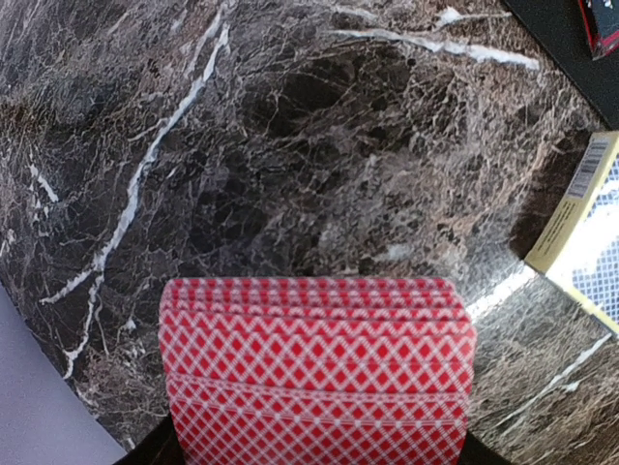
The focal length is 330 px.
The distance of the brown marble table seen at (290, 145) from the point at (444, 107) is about 63 mm.
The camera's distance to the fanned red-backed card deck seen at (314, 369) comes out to 55 mm.
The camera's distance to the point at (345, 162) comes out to 126 mm.
